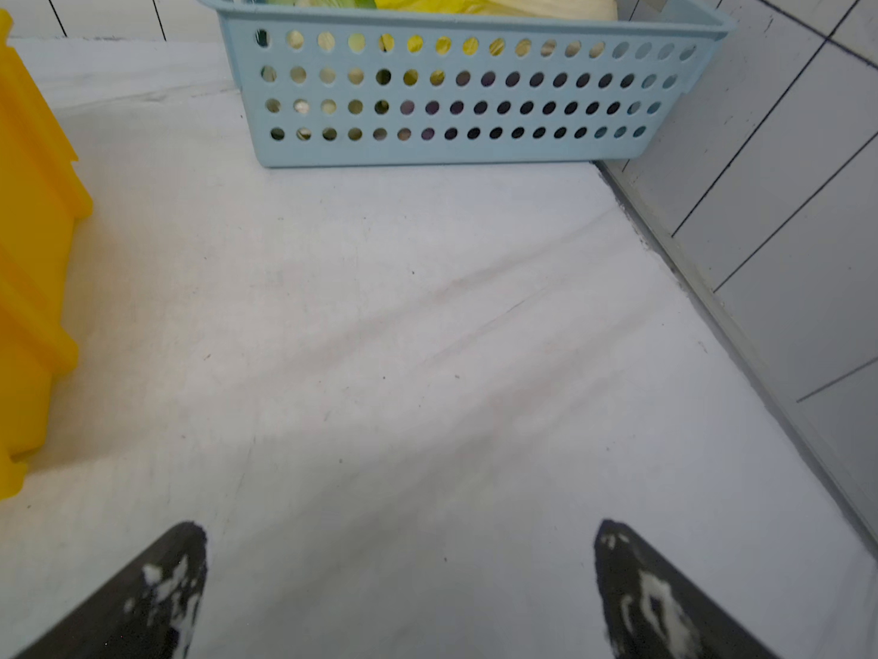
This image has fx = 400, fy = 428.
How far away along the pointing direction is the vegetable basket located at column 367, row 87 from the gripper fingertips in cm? 18.0
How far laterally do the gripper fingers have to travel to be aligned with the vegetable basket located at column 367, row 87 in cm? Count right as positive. -2.0
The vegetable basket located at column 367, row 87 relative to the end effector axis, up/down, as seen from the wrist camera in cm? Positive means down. -9.4
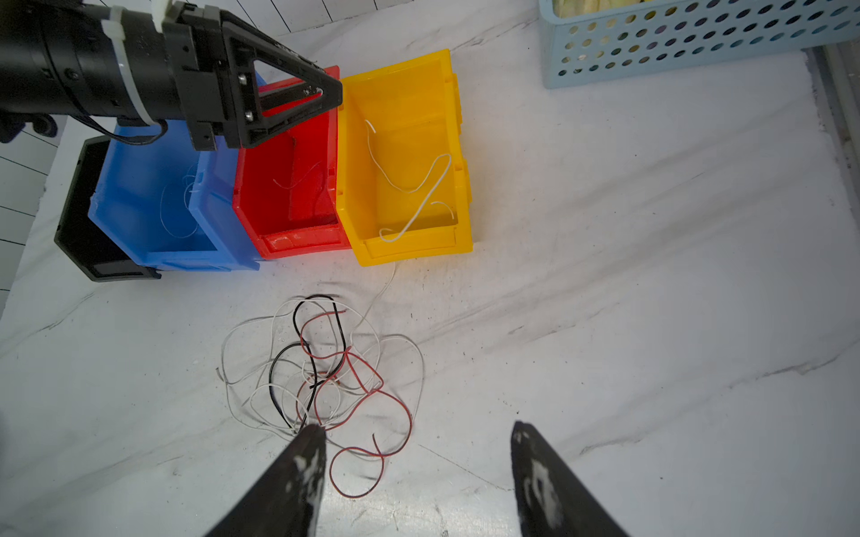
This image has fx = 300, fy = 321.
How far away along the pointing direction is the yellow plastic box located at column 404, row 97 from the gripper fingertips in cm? 30.9
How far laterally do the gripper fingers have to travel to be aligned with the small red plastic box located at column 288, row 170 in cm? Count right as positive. -17.5
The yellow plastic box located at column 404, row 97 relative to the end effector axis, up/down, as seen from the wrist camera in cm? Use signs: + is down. -9.8
